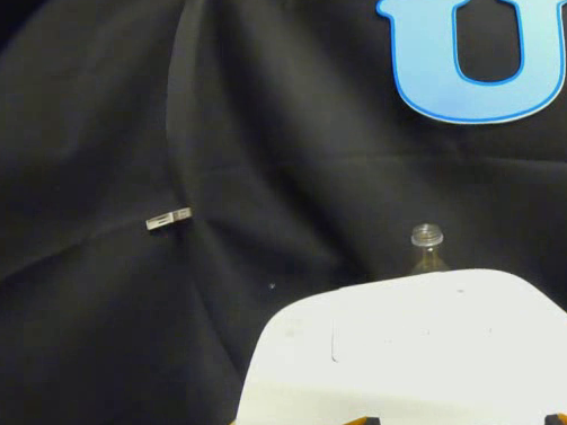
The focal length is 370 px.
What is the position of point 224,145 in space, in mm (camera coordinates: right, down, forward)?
(-142, -166, 804)

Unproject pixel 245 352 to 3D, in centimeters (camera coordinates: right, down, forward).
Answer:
(-12.8, 39.6, 90.0)

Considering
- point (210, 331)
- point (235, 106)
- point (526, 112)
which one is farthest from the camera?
point (210, 331)

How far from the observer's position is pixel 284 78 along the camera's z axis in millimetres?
679

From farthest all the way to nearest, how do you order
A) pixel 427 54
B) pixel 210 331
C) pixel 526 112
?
1. pixel 210 331
2. pixel 427 54
3. pixel 526 112

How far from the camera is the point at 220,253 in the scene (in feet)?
2.864

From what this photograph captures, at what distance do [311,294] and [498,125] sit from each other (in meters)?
0.544

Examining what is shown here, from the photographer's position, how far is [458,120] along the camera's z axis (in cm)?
50.3

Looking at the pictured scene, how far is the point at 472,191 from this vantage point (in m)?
0.514

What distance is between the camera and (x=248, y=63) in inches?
28.50

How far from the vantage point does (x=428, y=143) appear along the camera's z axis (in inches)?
21.36

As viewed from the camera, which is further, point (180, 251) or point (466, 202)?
point (180, 251)

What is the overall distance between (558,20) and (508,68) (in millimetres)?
129

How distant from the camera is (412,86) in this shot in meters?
0.540

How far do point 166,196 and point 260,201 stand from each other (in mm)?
242

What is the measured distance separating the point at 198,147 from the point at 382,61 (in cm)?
45.9

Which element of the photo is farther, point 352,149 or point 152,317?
point 152,317

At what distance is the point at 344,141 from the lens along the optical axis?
633 millimetres

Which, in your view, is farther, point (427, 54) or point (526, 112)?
point (427, 54)

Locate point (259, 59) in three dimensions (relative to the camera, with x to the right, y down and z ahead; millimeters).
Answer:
(-86, -354, 704)

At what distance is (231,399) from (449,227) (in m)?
0.777

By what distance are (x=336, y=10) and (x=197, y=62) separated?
1.178 ft

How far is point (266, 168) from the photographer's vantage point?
0.752 m
